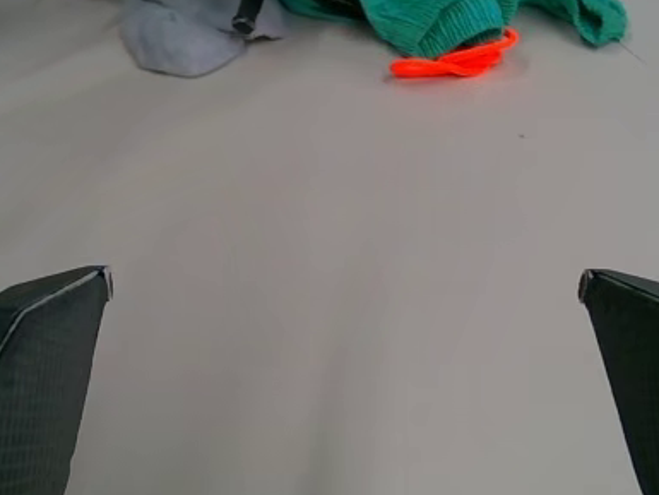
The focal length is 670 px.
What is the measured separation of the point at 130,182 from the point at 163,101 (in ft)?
0.225

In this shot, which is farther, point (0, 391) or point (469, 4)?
point (469, 4)

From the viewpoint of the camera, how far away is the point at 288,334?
0.807 ft

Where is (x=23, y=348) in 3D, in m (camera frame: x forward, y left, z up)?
(0.071, 0.033, -0.011)

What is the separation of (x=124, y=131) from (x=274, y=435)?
0.194 metres

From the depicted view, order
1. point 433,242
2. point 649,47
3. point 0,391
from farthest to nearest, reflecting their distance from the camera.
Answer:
point 649,47
point 433,242
point 0,391

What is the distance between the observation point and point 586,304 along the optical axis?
104 millimetres

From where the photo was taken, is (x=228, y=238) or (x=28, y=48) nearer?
(x=228, y=238)

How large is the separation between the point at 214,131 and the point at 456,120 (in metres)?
0.123

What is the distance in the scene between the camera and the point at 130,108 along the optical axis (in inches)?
13.96

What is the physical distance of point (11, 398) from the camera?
0.219 ft

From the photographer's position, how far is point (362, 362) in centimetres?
23.7

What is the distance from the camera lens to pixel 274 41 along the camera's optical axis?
39.8cm

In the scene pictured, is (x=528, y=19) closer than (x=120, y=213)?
No

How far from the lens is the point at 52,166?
32.0 centimetres

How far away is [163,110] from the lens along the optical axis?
0.353 metres

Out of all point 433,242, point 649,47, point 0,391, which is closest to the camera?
point 0,391

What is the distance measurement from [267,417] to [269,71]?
0.722ft

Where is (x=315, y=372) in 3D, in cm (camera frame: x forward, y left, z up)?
(23.4, 0.5, -4.3)

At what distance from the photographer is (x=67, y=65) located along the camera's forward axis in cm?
38.4

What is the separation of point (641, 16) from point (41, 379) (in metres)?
0.443

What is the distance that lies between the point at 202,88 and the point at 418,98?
11.9cm

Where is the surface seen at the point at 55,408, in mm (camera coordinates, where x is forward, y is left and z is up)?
(77, 32, -19)
